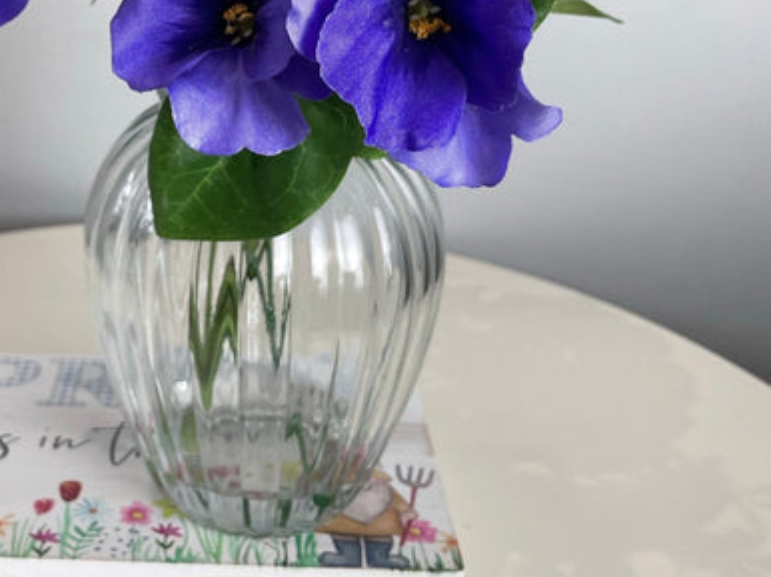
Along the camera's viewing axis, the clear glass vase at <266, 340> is 0.622m out.
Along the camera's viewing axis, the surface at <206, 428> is 0.639m out.
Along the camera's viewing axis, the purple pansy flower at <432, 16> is 0.514m out.
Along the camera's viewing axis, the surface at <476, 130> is 0.520m out.
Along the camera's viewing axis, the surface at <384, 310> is 0.633m out.
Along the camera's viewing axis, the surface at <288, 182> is 0.554m out.
